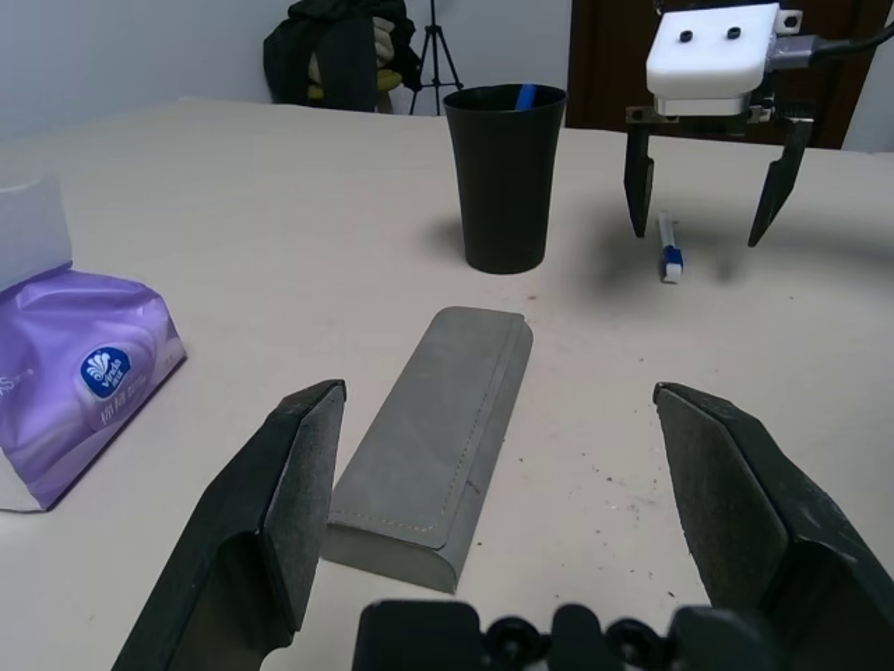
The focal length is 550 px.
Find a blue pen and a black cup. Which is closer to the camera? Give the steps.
Blue pen: pixel (528, 90), depth ≈ 37.4 cm
Black cup: pixel (504, 147), depth ≈ 33.3 cm
Compare the depths: 33.3 < 37.4
Closer to the camera: black cup
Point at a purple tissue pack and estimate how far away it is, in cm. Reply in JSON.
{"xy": [91, 343], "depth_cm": 26.4}
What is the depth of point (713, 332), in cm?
31.8
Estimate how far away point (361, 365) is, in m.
0.314
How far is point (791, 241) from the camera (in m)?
0.403
